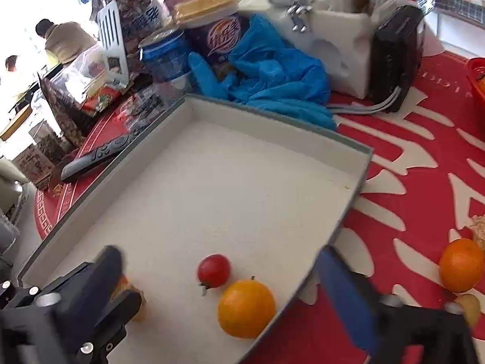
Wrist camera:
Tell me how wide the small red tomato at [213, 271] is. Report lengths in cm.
Around 2.3 centimetres.
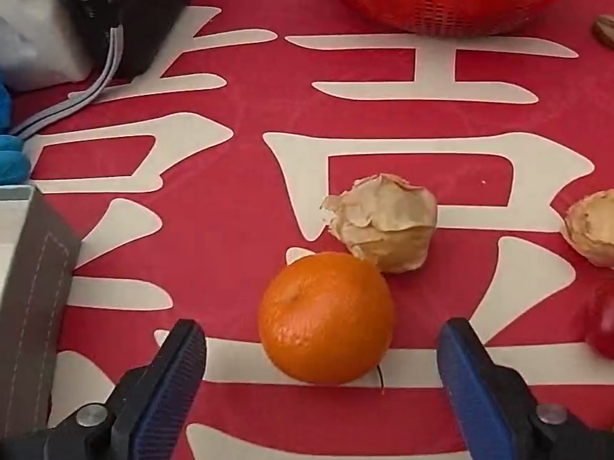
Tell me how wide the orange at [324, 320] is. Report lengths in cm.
Around 3.5 centimetres.
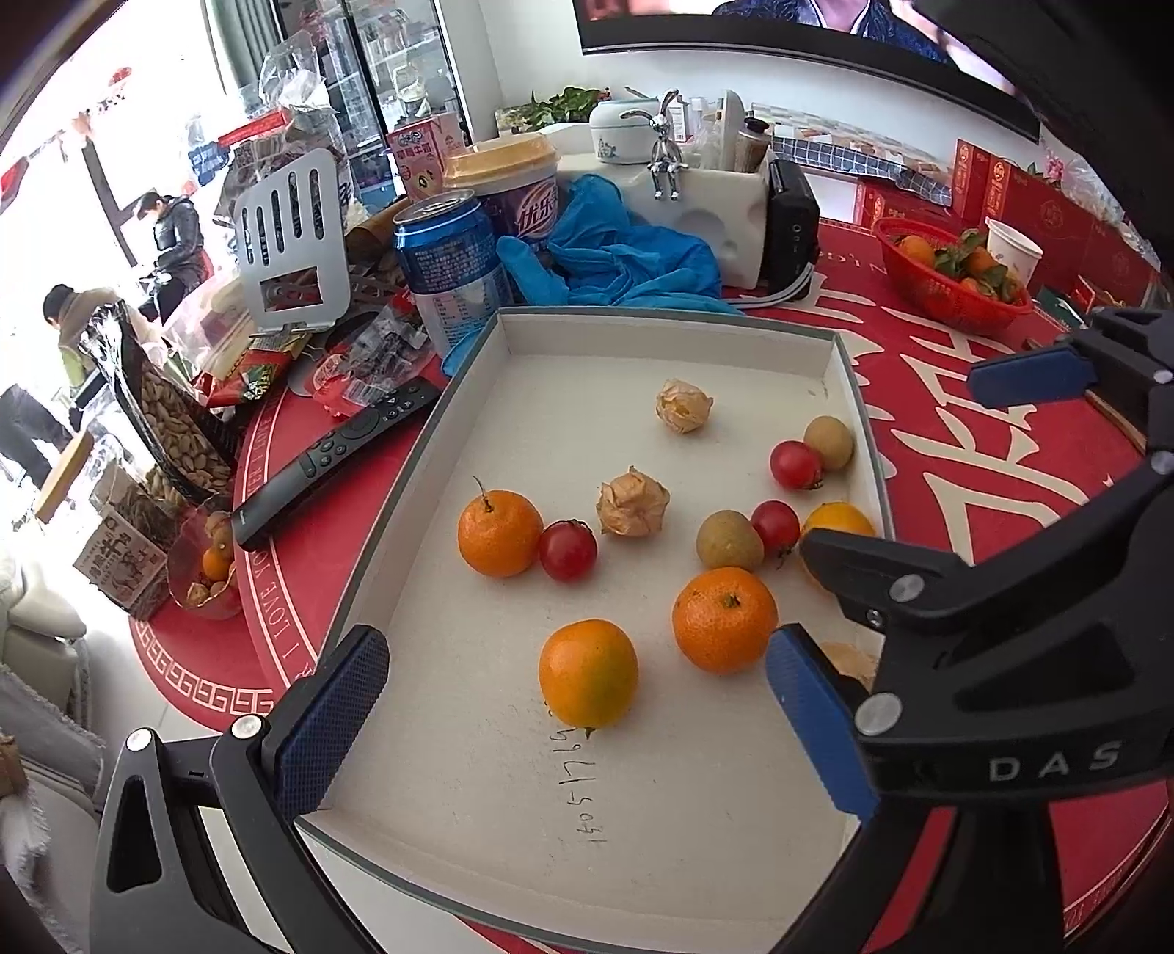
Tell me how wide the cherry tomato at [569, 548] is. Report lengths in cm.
Around 2.3 centimetres.
